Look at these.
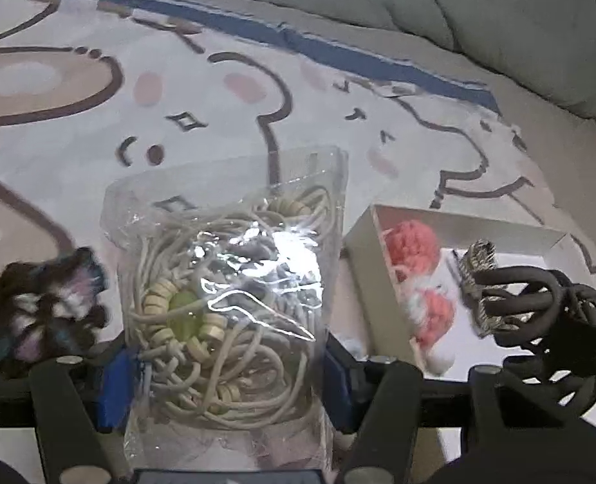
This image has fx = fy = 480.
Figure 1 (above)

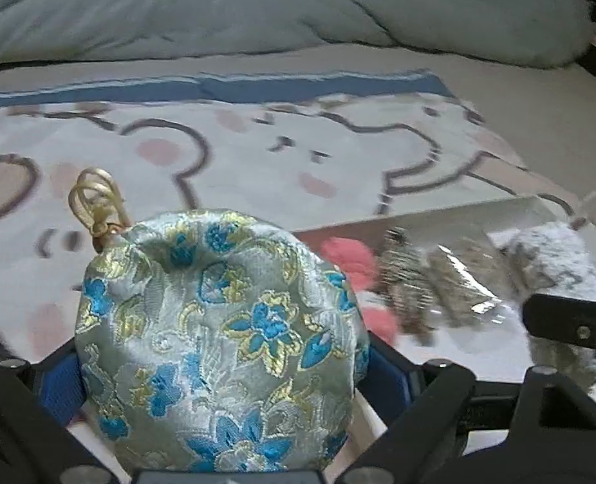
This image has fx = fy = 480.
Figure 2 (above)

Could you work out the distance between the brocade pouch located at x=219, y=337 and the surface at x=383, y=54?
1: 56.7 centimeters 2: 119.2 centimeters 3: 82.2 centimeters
3
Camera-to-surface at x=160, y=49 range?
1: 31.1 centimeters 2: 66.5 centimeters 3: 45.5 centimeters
2
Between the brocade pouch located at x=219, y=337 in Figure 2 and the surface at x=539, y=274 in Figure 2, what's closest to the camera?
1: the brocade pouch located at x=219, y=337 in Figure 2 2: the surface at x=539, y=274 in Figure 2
1
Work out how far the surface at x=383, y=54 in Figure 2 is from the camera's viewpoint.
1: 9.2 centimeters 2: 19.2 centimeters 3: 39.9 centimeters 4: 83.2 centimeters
4
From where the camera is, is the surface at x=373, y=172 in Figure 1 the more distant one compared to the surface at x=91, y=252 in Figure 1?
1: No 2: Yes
2
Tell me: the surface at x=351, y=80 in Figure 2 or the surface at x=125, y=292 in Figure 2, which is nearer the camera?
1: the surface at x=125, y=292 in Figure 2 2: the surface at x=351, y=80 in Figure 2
1
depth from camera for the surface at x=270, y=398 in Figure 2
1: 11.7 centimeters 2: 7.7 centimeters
1
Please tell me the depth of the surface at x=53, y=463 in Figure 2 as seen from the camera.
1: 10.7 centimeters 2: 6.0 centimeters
2
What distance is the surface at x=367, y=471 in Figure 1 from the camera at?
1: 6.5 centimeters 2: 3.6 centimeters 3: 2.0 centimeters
1
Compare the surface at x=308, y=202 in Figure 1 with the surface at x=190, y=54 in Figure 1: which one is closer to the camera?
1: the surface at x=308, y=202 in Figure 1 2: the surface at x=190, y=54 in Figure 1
1
